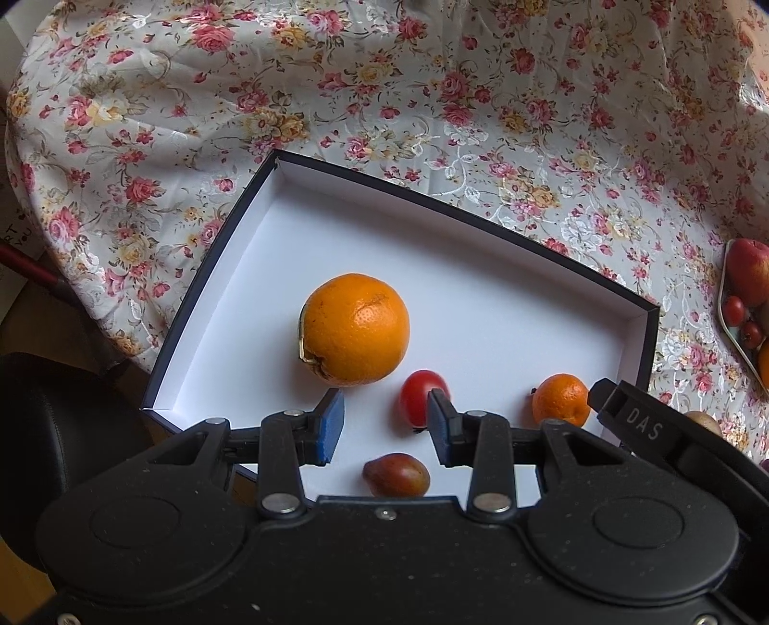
<question>How wide is the mandarin at (353, 322) where the fingers would close on it? Measure in centimetres. Leave out the unit.</question>
<answer>6.2</answer>
<question>How far does the mandarin at (353, 322) lie from the point of view of this shot? Measure in centimetres. Leave out the unit.</question>
<answer>18.6</answer>
<question>Say how far the mandarin at (353, 322) is from the tomato at (412, 400). Measure in centimetres. Leave out the unit.</question>
<answer>6.4</answer>
